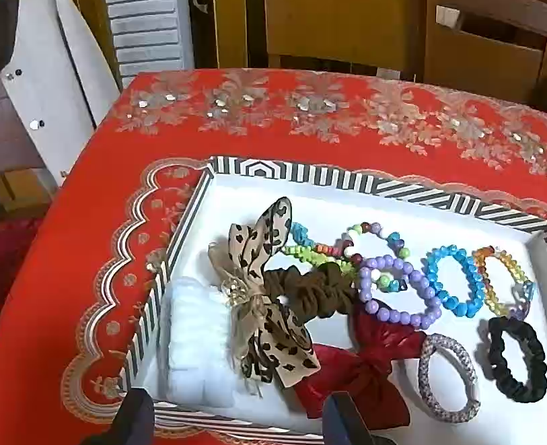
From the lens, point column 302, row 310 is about 276 mm away.
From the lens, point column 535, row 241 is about 348 mm away.
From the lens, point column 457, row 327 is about 290 mm away.
